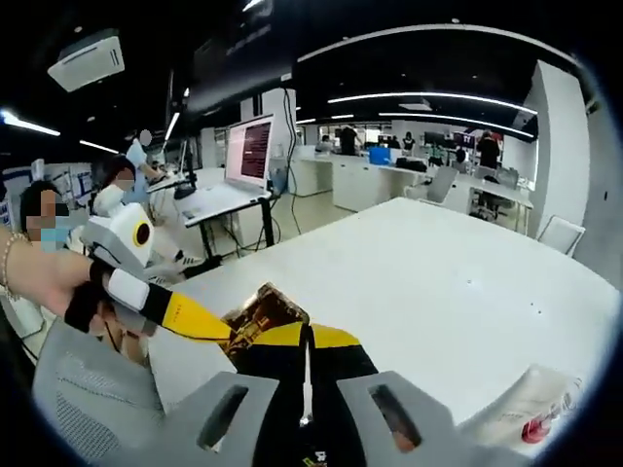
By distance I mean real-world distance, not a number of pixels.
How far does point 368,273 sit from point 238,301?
11.14 inches

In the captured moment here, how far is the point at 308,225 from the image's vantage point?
2547 millimetres

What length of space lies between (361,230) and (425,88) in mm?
4737

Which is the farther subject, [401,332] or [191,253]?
[191,253]

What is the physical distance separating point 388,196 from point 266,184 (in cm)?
245.8

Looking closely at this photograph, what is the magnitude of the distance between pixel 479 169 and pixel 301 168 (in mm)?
3195

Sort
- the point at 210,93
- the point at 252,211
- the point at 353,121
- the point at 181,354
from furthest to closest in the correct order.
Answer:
the point at 353,121, the point at 252,211, the point at 210,93, the point at 181,354

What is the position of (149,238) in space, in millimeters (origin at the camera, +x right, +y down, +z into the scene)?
(-169, 5, 171)

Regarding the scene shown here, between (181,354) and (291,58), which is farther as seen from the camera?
(291,58)

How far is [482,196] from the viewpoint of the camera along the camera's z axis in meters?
2.345

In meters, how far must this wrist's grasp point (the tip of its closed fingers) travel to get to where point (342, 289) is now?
0.285

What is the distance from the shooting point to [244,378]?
0.055 meters

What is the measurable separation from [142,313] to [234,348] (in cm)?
6.9

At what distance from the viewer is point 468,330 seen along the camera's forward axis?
25.1 cm

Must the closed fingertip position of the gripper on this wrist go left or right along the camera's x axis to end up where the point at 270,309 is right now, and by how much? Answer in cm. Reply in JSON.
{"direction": "left", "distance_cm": 3.8}

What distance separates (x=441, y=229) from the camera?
651mm

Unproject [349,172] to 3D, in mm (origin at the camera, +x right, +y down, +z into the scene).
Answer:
(566, -848, 2703)

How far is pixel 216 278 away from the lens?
438 mm

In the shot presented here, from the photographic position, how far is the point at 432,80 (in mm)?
2697

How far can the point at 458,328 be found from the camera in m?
0.262

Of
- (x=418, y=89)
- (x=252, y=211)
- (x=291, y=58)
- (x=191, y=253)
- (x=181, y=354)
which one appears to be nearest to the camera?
(x=181, y=354)

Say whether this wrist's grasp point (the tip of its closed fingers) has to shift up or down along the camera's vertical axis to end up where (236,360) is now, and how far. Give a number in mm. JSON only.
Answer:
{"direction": "down", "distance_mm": 30}

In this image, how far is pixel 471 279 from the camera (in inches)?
14.72

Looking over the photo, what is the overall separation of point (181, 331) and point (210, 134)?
5665 mm

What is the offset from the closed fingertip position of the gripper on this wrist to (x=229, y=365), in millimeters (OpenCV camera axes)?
(-127, 135, 112)

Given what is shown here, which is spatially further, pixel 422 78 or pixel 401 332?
pixel 422 78

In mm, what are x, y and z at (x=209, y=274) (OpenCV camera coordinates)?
(-240, 98, 454)
